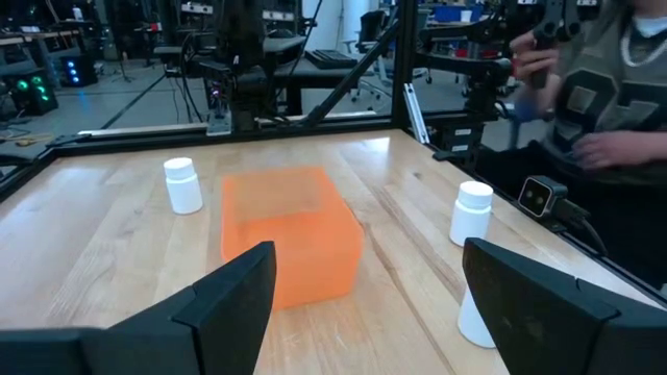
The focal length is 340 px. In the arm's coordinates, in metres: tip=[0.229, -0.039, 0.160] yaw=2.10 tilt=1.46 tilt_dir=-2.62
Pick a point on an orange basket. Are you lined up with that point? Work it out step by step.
Orange basket: pixel (286, 208)
Where the gripper would land if lowered straight down: below the image
Gap right in the image ≈ -0.076 m
Gap up in the image ≈ 0.302 m
Image right, in the arm's axes = (cos(yaw), sin(yaw)) = (cos(2.10), sin(2.10)) = (-0.505, 0.863)
Image up, in the arm's axes = (-sin(yaw), cos(yaw)) = (-0.863, -0.505)
Move = gap right × image right + gap up × image up = -0.076 × (-0.505, 0.863) + 0.302 × (-0.863, -0.505) = (-0.222, -0.218) m
Goal = tip + move = (0.229, -0.039) + (-0.222, -0.218) = (0.007, -0.257) m
Length of the move = √((-0.222)² + (-0.218)²) = 0.311 m
Lined up (within 0.02 m)? 0.311 ≥ 0.02, so no
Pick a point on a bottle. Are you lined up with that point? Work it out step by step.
Bottle: pixel (471, 215)
Where the gripper would land if lowered straight down: below the image
Gap right in the image ≈ 0.143 m
Gap up in the image ≈ 0.239 m
Image right, in the arm's axes = (cos(yaw), sin(yaw)) = (cos(2.10), sin(2.10)) = (-0.505, 0.863)
Image up, in the arm's axes = (-sin(yaw), cos(yaw)) = (-0.863, -0.505)
Move = gap right × image right + gap up × image up = 0.143 × (-0.505, 0.863) + 0.239 × (-0.863, -0.505) = (-0.278, 0.003) m
Goal = tip + move = (0.229, -0.039) + (-0.278, 0.003) = (-0.049, -0.036) m
Length of the move = √((-0.278)² + 0.003²) = 0.278 m
Lined up (within 0.02 m)? 0.278 ≥ 0.02, so no
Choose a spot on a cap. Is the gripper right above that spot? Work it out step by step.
Cap: pixel (475, 192)
Where the gripper would land if lowered straight down: below the image
Gap right in the image ≈ 0.145 m
Gap up in the image ≈ 0.244 m
Image right, in the arm's axes = (cos(yaw), sin(yaw)) = (cos(2.10), sin(2.10)) = (-0.505, 0.863)
Image up, in the arm's axes = (-sin(yaw), cos(yaw)) = (-0.863, -0.505)
Move = gap right × image right + gap up × image up = 0.145 × (-0.505, 0.863) + 0.244 × (-0.863, -0.505) = (-0.284, 0.002) m
Goal = tip + move = (0.229, -0.039) + (-0.284, 0.002) = (-0.055, -0.037) m
Length of the move = √((-0.284)² + 0.002²) = 0.284 m
Lined up (within 0.02 m)? 0.284 ≥ 0.02, so no
